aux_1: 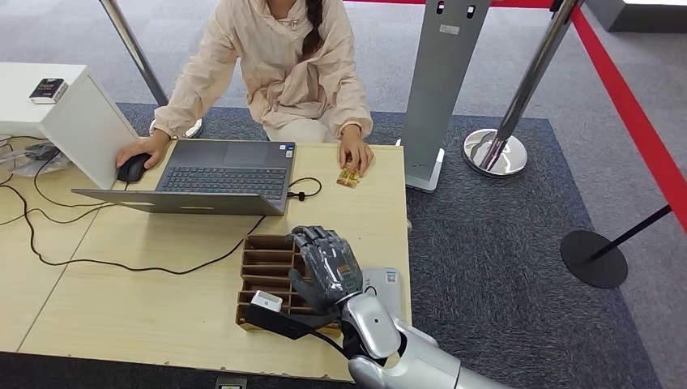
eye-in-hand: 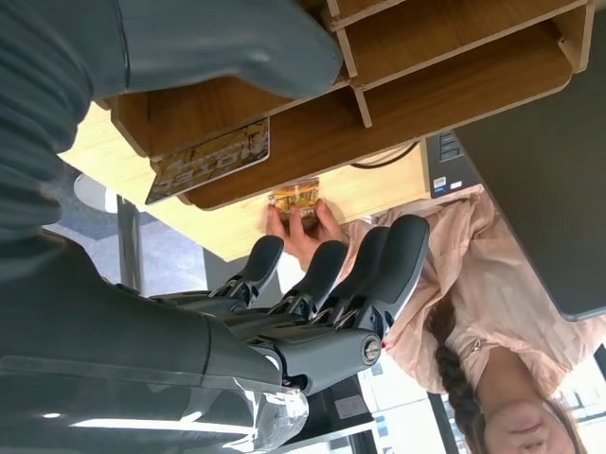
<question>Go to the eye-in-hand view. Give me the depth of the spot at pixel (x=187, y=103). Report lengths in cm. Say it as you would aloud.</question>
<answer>Twenty centimetres.</answer>
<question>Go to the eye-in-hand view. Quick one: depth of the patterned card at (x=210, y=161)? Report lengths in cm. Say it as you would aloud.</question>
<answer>Eighteen centimetres.</answer>
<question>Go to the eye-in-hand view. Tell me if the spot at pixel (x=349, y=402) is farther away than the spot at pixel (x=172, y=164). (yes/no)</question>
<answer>Yes.</answer>
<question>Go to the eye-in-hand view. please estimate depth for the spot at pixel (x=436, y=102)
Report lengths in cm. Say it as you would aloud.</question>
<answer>Nineteen centimetres.</answer>
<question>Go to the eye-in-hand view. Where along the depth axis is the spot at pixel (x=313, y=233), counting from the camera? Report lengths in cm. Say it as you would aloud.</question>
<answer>Fifty-two centimetres.</answer>
